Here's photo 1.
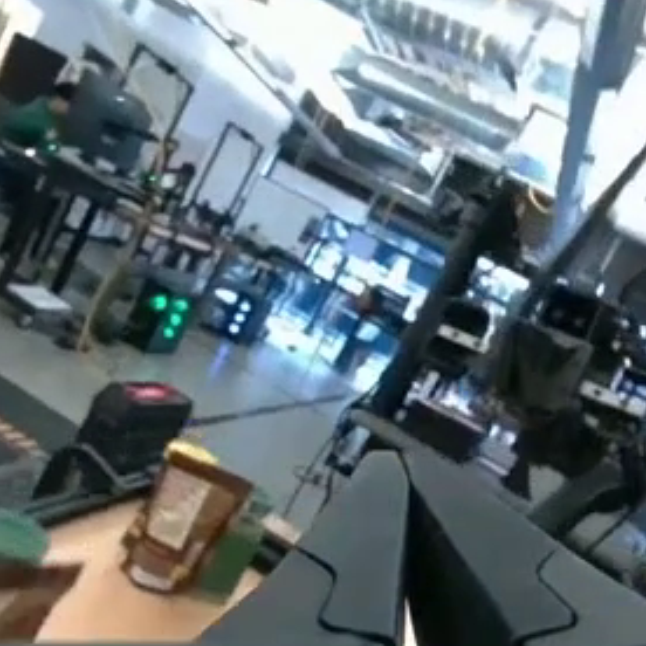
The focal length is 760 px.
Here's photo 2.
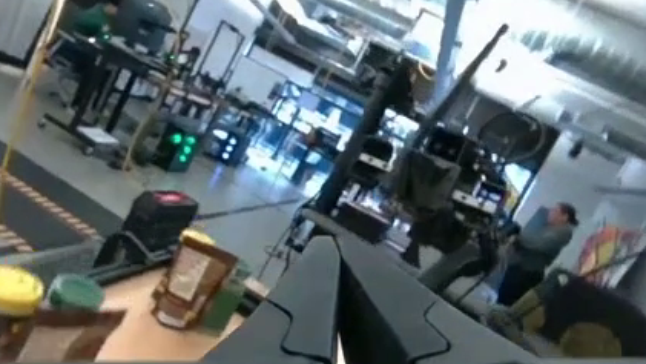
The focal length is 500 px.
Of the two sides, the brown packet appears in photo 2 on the left.
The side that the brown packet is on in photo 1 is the left.
